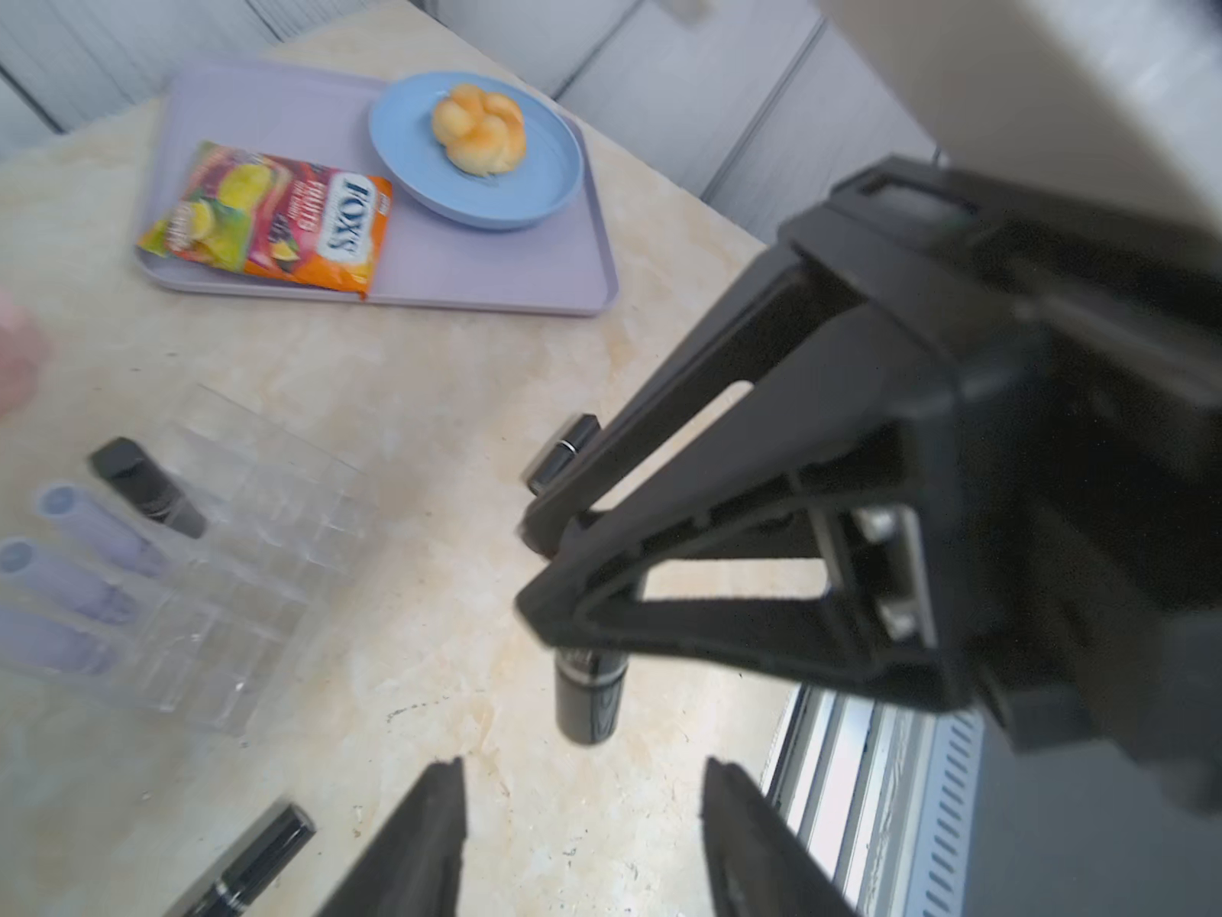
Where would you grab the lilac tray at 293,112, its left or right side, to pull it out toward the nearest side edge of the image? left
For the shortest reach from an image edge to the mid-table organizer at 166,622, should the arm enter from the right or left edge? left
